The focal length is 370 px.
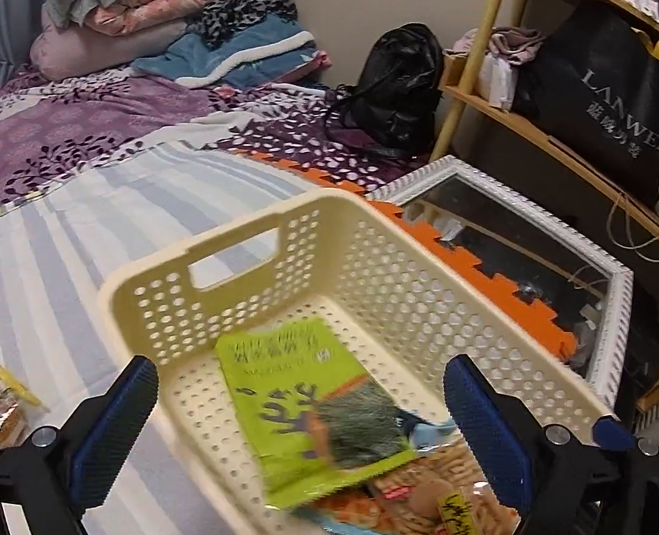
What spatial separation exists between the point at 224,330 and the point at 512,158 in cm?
88.7

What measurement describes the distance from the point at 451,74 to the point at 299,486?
2.268 feet

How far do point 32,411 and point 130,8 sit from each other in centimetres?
122.8

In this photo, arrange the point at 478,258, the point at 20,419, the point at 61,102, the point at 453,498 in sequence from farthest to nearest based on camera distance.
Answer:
the point at 61,102, the point at 478,258, the point at 20,419, the point at 453,498

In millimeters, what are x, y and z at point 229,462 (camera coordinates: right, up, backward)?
(-64, -131, -215)

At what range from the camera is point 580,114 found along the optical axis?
1.616ft

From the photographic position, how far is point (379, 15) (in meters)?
0.896

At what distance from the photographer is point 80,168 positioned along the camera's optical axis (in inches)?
22.23

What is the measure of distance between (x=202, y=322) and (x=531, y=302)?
0.367 m

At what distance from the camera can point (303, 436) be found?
0.180 m

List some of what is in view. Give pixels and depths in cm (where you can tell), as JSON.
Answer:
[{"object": "green snack packet", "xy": [301, 404], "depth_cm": 19.8}, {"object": "bed", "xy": [22, 249], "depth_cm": 32.1}, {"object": "cream perforated basket", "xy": [361, 249], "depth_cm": 28.3}, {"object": "orange foam mat", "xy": [479, 279]}, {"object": "black handbag", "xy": [397, 89], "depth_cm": 74.2}, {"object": "white-framed mirror", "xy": [616, 297]}]

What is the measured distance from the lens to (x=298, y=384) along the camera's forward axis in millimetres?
211

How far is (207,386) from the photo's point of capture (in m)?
0.249

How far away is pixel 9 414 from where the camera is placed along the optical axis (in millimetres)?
169

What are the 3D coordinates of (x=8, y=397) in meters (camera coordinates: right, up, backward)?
(-0.228, -0.097, -0.176)

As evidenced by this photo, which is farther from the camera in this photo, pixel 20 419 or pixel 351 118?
pixel 351 118

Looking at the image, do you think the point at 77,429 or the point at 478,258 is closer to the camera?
the point at 77,429

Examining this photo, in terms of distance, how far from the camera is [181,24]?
0.995 m
